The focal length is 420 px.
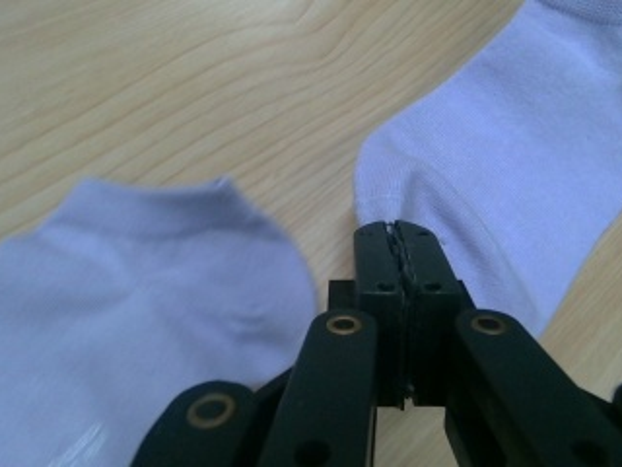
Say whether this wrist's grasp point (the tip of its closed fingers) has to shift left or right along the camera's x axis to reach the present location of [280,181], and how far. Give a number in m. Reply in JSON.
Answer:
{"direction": "left", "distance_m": 0.030}

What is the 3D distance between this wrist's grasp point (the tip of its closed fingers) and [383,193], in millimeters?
43

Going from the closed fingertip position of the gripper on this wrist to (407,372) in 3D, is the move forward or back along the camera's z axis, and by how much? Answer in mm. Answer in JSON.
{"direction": "back", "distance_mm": 32}

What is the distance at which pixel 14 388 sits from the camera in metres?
0.134

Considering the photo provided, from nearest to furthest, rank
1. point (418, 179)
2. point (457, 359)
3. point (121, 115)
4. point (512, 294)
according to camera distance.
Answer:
point (457, 359) < point (512, 294) < point (418, 179) < point (121, 115)

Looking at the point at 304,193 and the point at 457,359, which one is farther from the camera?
the point at 304,193

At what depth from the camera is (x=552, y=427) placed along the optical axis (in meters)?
0.048

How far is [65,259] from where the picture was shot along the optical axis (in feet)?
0.489

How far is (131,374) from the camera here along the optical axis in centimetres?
13.5

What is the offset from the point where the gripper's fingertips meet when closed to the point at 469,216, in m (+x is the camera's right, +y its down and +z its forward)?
(0.037, -0.013, 0.033)

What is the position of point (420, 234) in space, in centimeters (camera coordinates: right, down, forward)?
(2.7, 0.0, 10.2)

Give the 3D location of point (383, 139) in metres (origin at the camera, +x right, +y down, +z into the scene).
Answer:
(0.029, -0.037, 0.166)

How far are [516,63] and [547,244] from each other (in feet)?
0.263

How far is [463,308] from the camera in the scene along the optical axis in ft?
0.257

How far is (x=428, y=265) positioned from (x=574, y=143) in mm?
124

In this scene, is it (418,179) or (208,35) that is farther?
(208,35)

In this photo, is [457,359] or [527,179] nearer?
[457,359]

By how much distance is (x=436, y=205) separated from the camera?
0.490 feet

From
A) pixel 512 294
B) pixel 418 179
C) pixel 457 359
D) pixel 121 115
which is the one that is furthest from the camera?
pixel 121 115

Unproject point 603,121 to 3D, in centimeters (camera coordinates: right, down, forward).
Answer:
(12.2, -4.7, 16.5)

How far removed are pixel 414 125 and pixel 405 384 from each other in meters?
0.117

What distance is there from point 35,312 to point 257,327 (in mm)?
71

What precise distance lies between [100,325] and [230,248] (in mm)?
48

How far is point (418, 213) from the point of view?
0.146 metres

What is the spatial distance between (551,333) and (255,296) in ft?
0.331

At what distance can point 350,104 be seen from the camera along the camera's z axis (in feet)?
0.580

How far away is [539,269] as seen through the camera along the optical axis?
0.143 m
